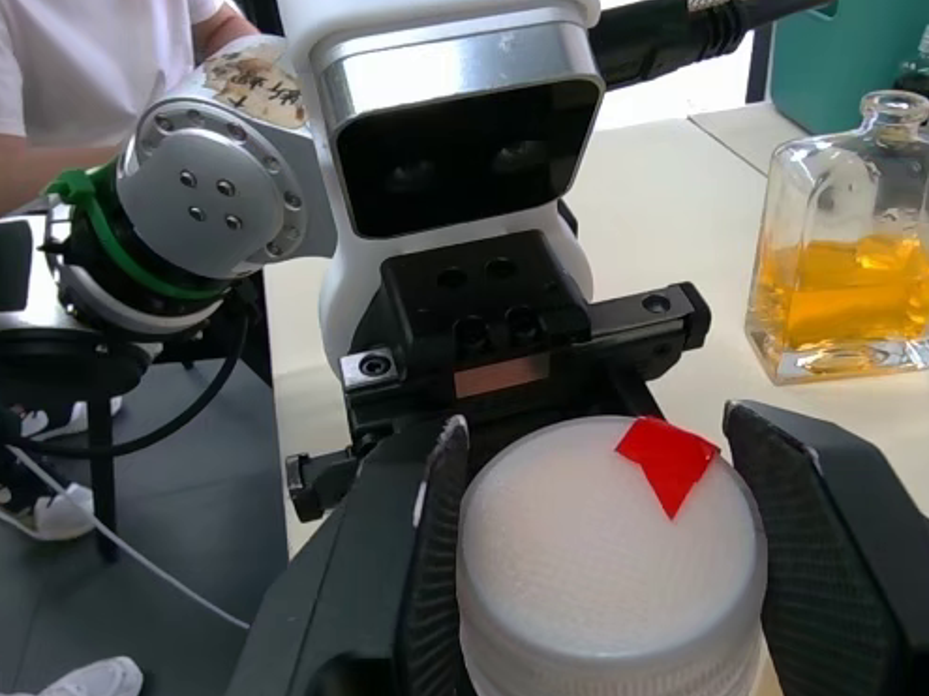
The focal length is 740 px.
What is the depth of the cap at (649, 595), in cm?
8.1
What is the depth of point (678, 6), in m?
0.125
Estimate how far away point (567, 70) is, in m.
0.101
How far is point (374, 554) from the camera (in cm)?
6.8
